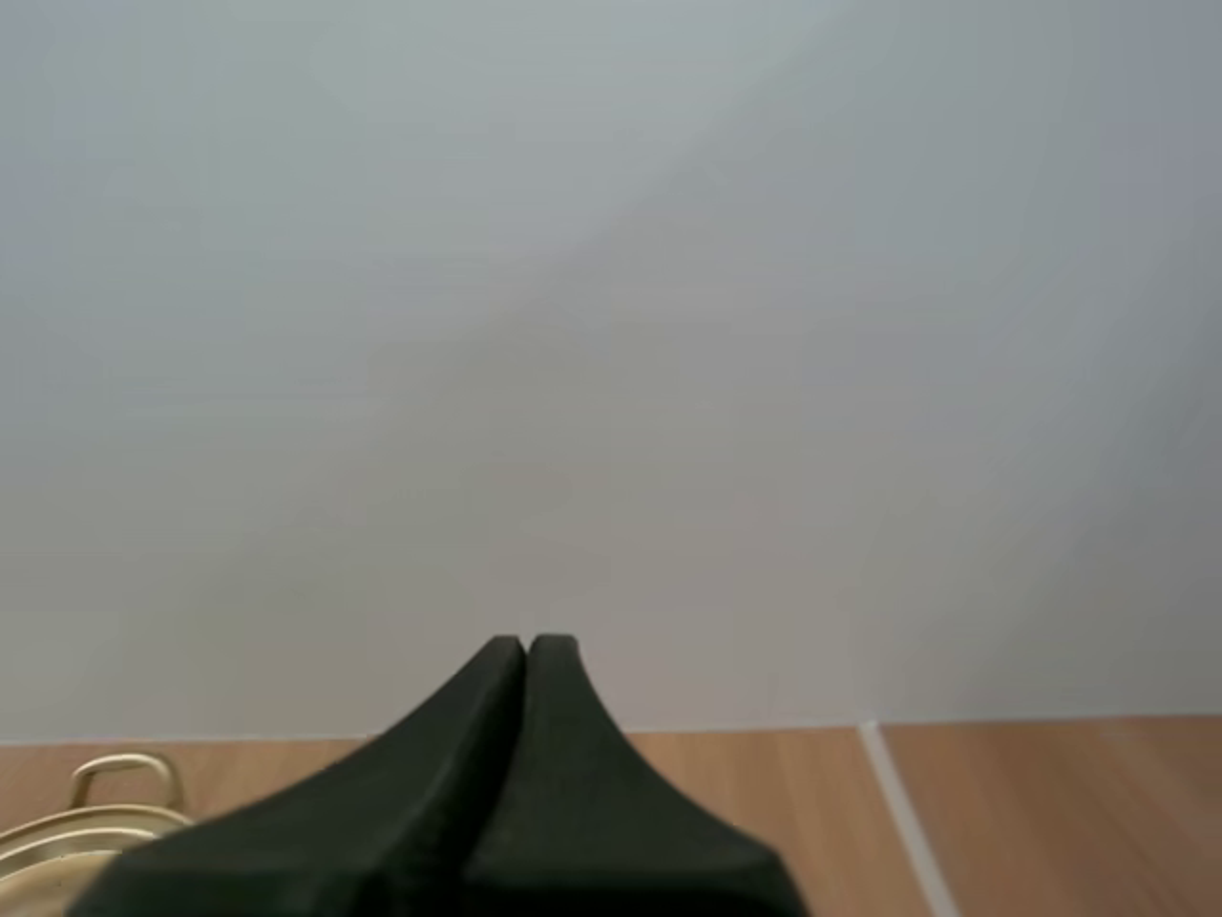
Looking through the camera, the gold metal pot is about 33 centimeters away.
